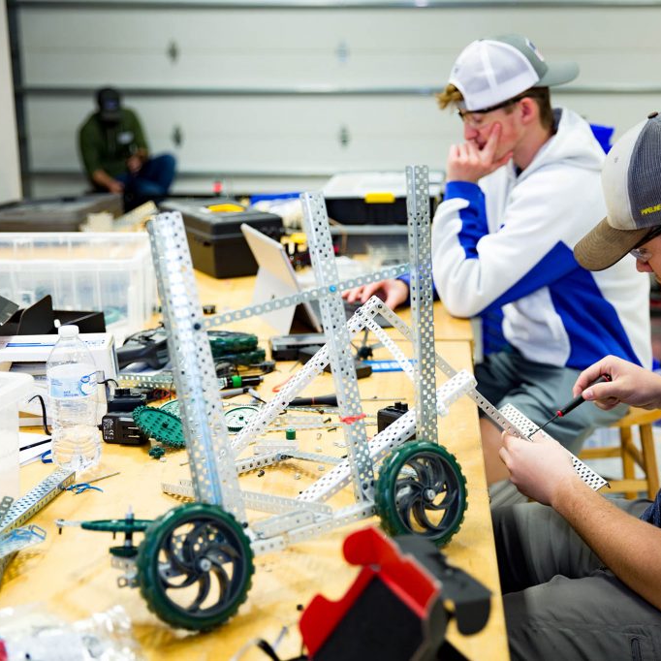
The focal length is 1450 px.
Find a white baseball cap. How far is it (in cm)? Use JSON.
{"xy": [504, 71], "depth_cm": 271.0}
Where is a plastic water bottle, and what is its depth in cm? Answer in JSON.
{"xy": [73, 402], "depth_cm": 212.0}
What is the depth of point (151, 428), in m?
2.110
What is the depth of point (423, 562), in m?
1.466
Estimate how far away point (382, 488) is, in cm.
180.3
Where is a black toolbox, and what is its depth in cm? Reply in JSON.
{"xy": [39, 214], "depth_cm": 349.4}
